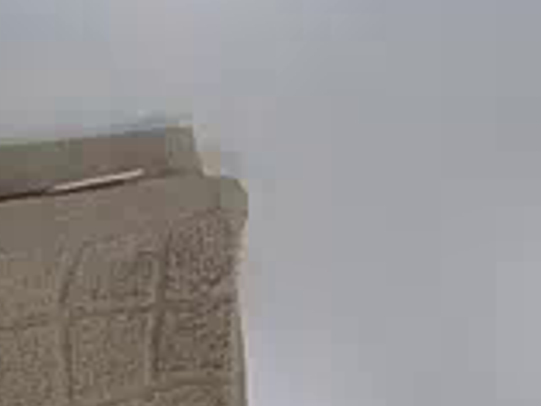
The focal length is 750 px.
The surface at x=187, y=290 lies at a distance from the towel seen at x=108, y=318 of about 0.029 m.
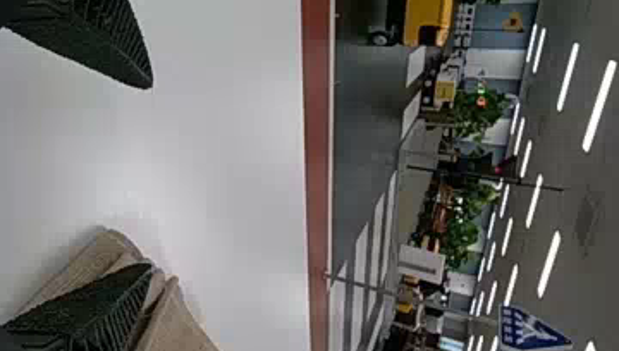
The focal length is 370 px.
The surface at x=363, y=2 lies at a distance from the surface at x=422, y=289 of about 6.697 m.
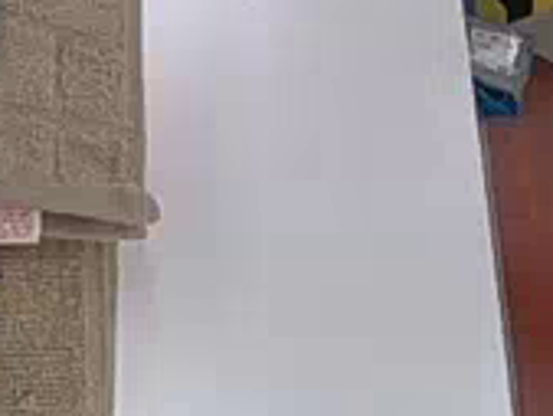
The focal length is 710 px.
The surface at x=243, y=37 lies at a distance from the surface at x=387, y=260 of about 0.129 m.
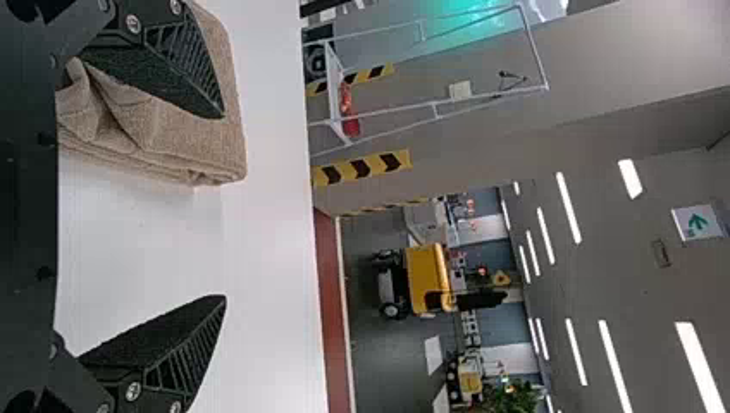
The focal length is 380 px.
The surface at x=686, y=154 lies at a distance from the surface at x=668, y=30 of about 1.234 m.
